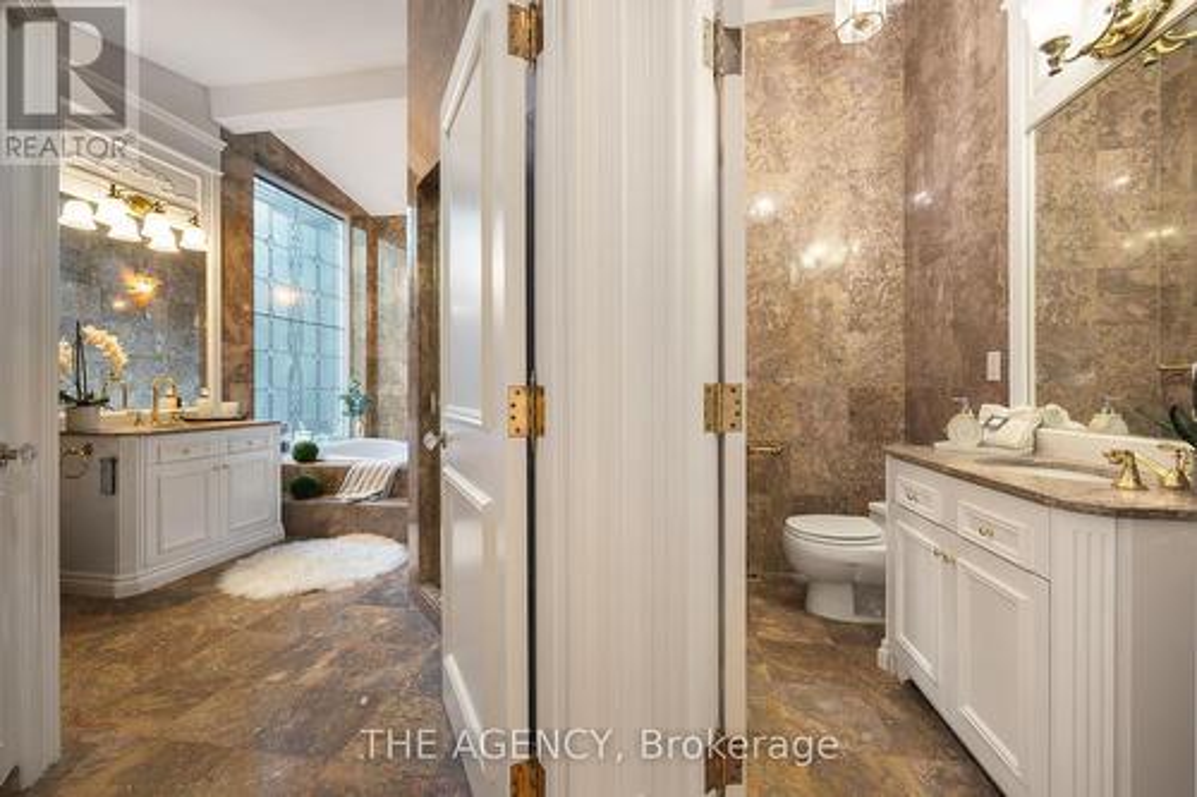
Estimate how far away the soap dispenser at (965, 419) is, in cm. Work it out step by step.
Edges: (963, 396), (963, 448)
True size ≈ 19.3 cm
Size in the image = 448 - 396 = 52 px
Focal length ≈ 540 px
Depth = focal length · true size / size in the image = 540 · 19.3 / 52 = 200.4 cm
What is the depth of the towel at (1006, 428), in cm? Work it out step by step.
Edges: (978, 421), (1042, 421)
True size ≈ 22.3 cm
Size in the image = 1042 - 978 = 64 px
Depth = focal length · true size / size in the image = 540 · 22.3 / 64 = 188.2 cm
